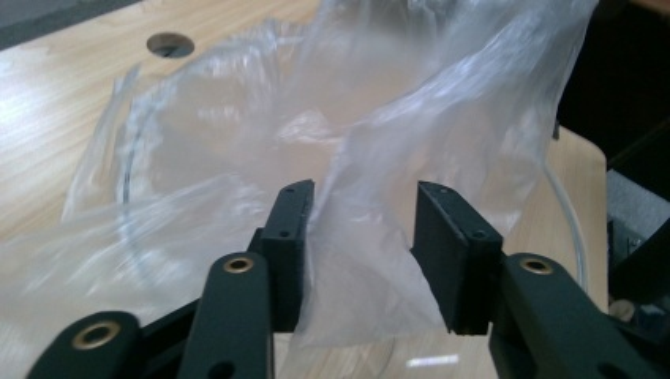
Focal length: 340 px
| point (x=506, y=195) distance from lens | 34.5 cm |
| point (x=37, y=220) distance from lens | 23.8 cm |
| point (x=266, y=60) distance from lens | 37.0 cm |
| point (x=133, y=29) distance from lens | 38.1 cm |
